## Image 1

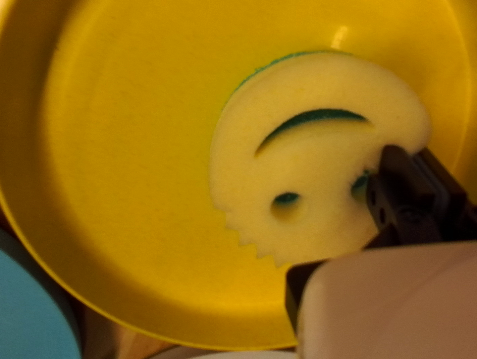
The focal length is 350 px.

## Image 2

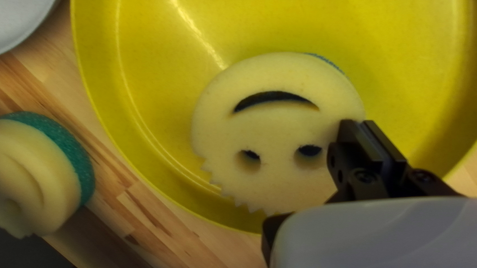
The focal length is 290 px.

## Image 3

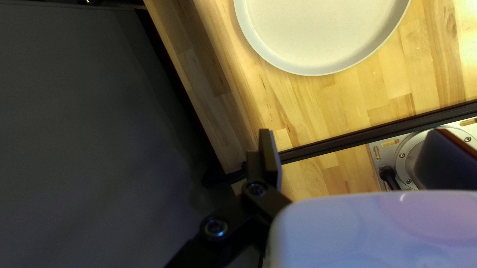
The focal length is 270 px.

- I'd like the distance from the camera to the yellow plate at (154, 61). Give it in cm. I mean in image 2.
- Close to 20.2 cm.
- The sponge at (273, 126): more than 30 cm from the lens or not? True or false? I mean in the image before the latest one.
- false
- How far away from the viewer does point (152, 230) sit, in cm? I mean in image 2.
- 27.3 cm, roughly.
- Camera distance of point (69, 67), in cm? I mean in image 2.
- 22.1 cm.
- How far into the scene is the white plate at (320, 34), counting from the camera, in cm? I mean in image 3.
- Looks like 41.8 cm.
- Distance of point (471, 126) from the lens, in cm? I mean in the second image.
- Roughly 16.8 cm from the viewpoint.
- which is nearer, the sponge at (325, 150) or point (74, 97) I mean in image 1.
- The sponge at (325, 150) is nearer.
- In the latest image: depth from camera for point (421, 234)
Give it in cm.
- Approximately 6.7 cm.
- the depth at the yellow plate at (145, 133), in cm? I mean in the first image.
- Depth: 17.8 cm.
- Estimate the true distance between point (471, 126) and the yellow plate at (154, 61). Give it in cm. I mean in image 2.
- Estimated: 20.2 cm.
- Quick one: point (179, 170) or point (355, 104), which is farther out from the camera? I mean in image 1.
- Point (179, 170), by depth.
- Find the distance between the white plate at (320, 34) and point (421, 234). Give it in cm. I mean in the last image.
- Looks like 40.9 cm.
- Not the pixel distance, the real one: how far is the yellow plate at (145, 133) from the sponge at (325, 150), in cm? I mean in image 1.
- Straight line: 9.0 cm.
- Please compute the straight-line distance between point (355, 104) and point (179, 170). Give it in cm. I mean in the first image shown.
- They're about 9.6 cm apart.
